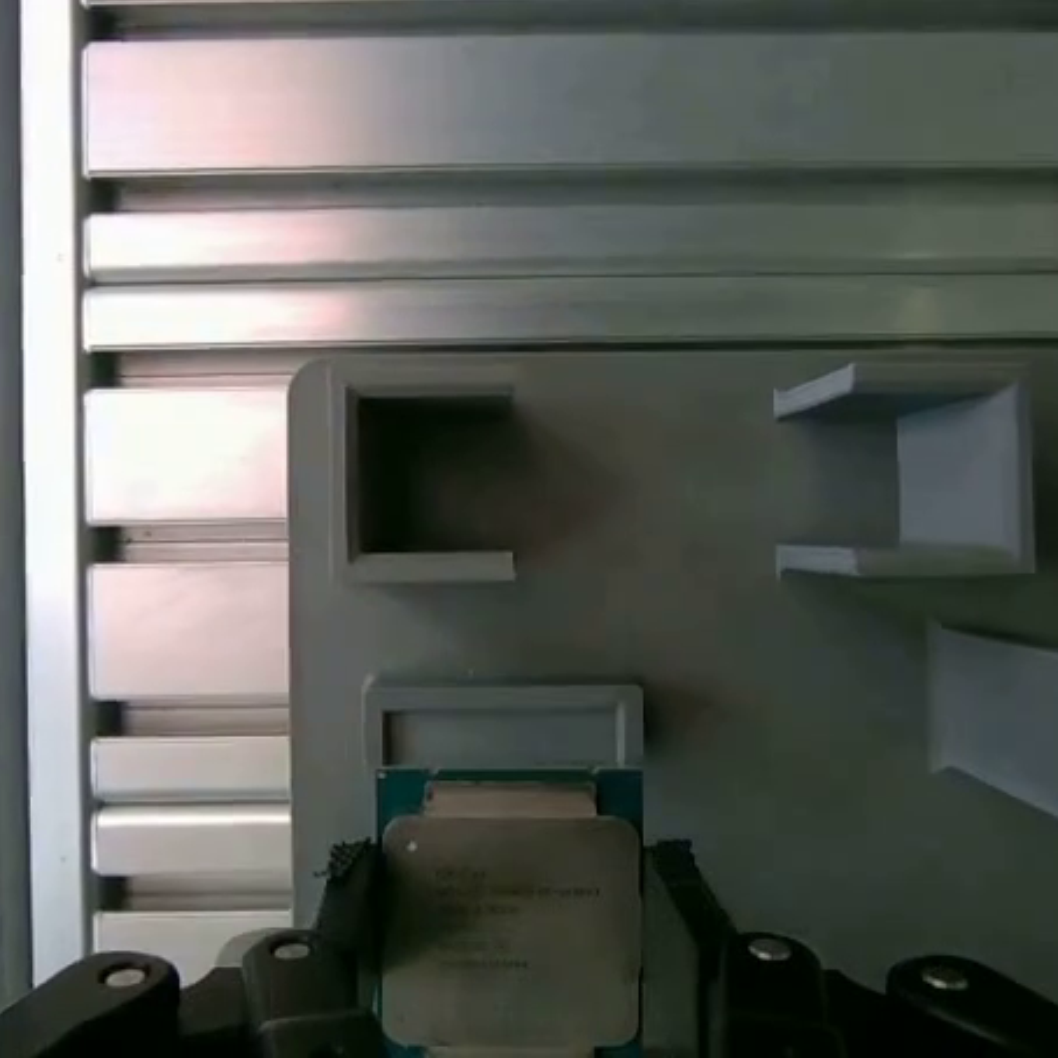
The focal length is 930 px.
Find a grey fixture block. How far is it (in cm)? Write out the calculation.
Position in the image: (956, 415)
Edges: (902, 361), (905, 576)
Size in the image = √((905 − 902)² + (576 − 361)²) = 215 px
Actual size ≈ 3.9 cm
Distance = focal length × actual size ÷ size in the image = 930 × 3.9 ÷ 215 = 16.9 cm
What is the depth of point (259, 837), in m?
0.21
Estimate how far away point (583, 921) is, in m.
0.15
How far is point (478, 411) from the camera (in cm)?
19.5
